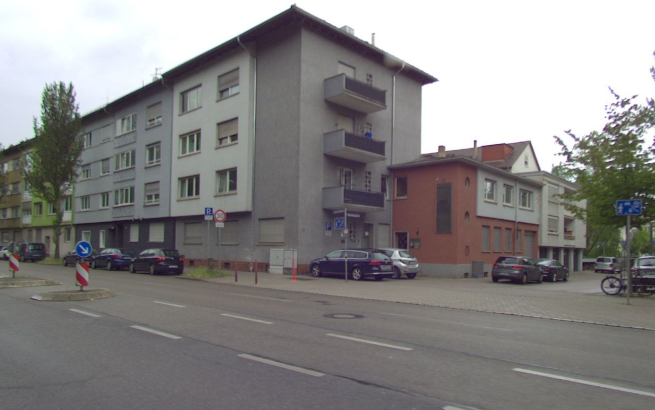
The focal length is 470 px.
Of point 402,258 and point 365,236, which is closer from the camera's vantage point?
point 402,258

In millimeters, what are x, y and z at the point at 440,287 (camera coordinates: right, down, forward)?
(4579, 3255, 18837)

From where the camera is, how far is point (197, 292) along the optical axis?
594 inches

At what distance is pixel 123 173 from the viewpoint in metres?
39.4

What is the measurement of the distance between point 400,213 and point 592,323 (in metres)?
19.7

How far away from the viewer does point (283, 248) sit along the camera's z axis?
82.9 ft

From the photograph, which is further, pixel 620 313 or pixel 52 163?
pixel 52 163

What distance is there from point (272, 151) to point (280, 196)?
8.45 feet

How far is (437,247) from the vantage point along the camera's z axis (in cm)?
2777

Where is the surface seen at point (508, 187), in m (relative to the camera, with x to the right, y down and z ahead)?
(12.72, -1.14, 33.08)

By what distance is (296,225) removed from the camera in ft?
80.8

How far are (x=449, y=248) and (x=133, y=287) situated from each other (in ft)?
58.3

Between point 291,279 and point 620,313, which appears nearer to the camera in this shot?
point 620,313

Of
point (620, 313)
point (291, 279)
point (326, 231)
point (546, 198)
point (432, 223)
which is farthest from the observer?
point (546, 198)

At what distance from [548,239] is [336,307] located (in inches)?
1264

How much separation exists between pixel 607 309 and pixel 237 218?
20.7m

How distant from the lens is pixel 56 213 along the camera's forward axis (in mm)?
49189

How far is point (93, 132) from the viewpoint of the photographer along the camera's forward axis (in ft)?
147

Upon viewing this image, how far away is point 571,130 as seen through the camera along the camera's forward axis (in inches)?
701

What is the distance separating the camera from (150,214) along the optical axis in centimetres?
3559

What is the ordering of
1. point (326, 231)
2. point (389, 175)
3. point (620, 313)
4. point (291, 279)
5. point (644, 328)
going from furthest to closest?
point (389, 175), point (326, 231), point (291, 279), point (620, 313), point (644, 328)

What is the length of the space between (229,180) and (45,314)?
19.7 meters

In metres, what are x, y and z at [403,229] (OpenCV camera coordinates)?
(4.82, 1.51, 29.50)
